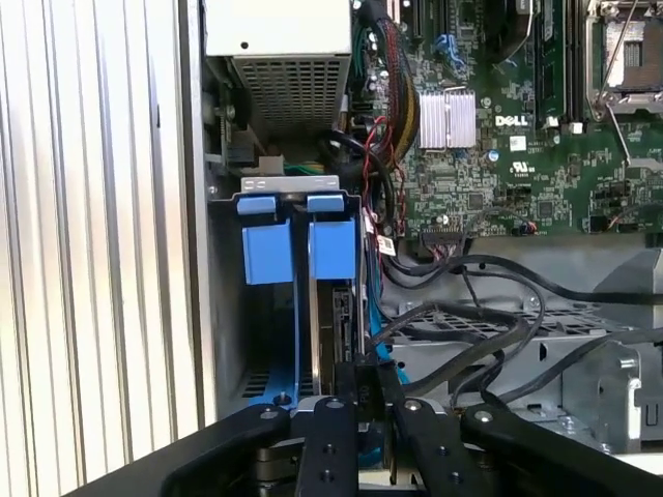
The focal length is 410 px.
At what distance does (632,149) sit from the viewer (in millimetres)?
333

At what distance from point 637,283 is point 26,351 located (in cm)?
45.6

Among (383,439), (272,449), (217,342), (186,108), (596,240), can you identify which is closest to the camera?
(272,449)

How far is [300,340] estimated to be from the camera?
0.224m

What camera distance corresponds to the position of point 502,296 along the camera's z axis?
0.342m

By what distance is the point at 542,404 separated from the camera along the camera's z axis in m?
0.253

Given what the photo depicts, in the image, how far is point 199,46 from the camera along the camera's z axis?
17.1 cm

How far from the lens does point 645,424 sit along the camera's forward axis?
0.840 feet

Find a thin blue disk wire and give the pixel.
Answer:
(374, 319)

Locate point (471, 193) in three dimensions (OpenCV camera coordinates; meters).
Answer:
(0.112, -0.049, 0.326)

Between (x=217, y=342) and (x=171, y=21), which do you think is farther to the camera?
(x=171, y=21)

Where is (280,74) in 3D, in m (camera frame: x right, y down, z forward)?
(-0.024, -0.085, 0.192)

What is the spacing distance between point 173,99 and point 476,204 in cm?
25.8

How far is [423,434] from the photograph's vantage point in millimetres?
97

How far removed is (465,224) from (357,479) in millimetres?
275

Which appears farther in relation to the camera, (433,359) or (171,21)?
(171,21)

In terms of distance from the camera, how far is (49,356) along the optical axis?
0.329m

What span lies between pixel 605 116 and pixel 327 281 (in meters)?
0.290
